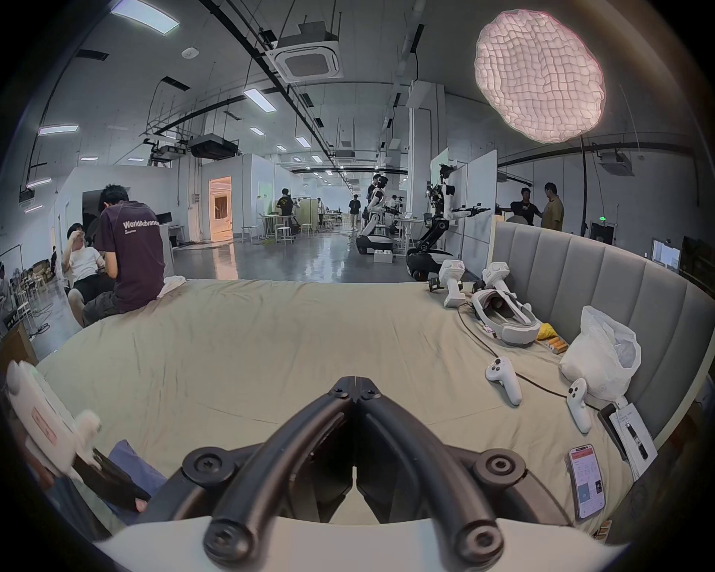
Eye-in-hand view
Could you estimate how far point [334, 427] is from the camera, in centimetres? A rough figure will do. Return JSON. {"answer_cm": 7}
Estimate how far from the lens point [407, 309] is. In centimetres, please. A rough figure will do. Return JSON. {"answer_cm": 76}
Looking at this photo, what's the depth of point [436, 292], in centimetres? A rough figure will do. Return JSON. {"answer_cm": 93}
Depth to point [499, 285], please. In centimetres, please. A rough figure will do. Return JSON. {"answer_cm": 79}
Who is nearer to the camera, point [524, 304] or point [362, 157]? Return JSON. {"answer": "point [524, 304]"}
Depth estimate for point [298, 288], please. In centimetres, please. A rough figure will do. Return JSON. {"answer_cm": 94}
